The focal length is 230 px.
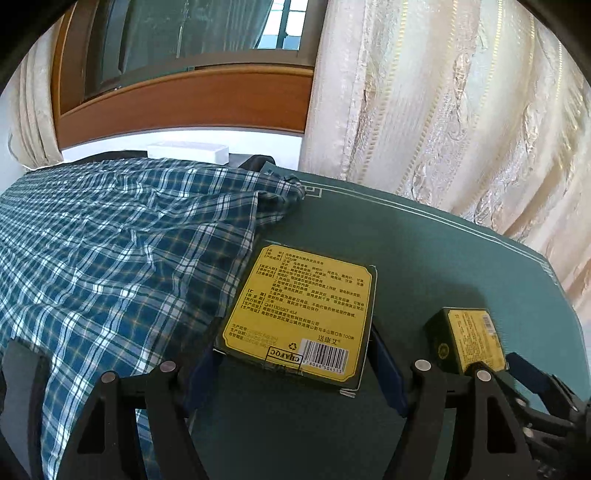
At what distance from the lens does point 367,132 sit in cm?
29.4

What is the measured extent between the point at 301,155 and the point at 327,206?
119 millimetres

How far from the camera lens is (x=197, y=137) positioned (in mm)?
348

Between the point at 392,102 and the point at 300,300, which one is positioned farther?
the point at 392,102

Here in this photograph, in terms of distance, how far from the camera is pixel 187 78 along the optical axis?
272 mm

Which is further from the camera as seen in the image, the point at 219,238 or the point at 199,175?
the point at 199,175

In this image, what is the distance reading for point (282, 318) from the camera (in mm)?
95

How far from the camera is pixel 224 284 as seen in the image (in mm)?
160

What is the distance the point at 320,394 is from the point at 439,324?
10.6 cm

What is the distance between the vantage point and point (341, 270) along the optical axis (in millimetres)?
112

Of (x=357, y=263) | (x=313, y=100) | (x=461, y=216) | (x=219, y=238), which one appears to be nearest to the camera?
(x=357, y=263)

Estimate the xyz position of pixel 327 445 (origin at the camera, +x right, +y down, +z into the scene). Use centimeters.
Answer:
(1.9, 11.6, 10.5)

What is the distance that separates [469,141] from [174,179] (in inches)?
18.12

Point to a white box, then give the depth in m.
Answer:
(188, 152), 0.314 m

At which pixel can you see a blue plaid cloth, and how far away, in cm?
(111, 259), 14.9 cm

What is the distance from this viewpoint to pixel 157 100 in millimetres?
297

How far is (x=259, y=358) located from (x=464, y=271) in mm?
288

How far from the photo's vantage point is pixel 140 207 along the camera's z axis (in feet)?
0.69

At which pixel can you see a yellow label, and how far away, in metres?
(296, 307), 0.099 metres

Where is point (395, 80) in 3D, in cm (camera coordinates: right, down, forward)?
(13.9, -25.1, 22.2)

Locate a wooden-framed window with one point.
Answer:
(185, 100)
